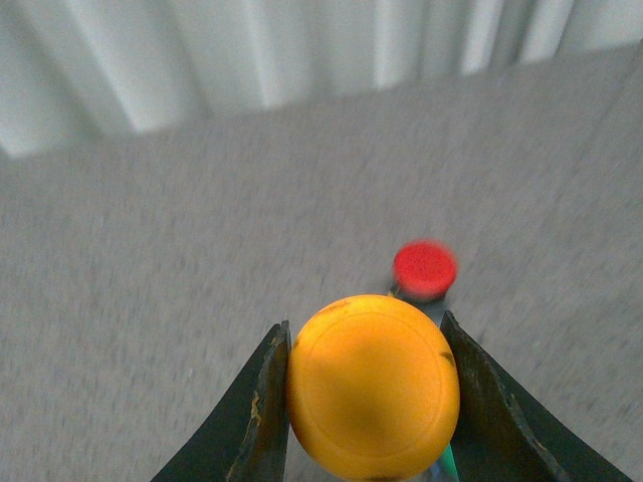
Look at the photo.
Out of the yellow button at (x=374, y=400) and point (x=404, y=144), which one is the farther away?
Point (x=404, y=144)
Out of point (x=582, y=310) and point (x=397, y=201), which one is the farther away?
Point (x=397, y=201)
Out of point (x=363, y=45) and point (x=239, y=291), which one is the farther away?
Point (x=363, y=45)
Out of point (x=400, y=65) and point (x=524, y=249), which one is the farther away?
Point (x=400, y=65)
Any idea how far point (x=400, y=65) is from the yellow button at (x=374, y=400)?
Approx. 49.0 centimeters
